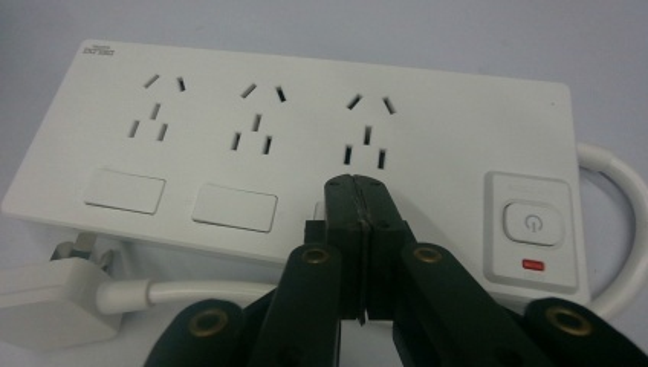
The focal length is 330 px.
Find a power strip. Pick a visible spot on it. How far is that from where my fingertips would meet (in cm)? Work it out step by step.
Where the fingertips would meet: at (349, 202), depth ~ 11.2 cm
Power strip: at (194, 141), depth ~ 13.1 cm
Forward = object depth - fingertip depth = 13.1 - 11.2 = 1.9 cm
Right of the fingertips ~ -6.0 cm
Down from the fingertips ~ -2.3 cm
Total distance = sqrt(forward**2 + right**2 + down**2) = sqrt(1.9**2 + (-6.0)**2 + (-2.3)**2) = 6.7 cm
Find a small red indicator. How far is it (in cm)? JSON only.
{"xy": [529, 263], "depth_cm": 10.5}
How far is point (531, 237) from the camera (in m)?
0.108
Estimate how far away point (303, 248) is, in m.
0.071
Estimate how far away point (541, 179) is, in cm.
11.5
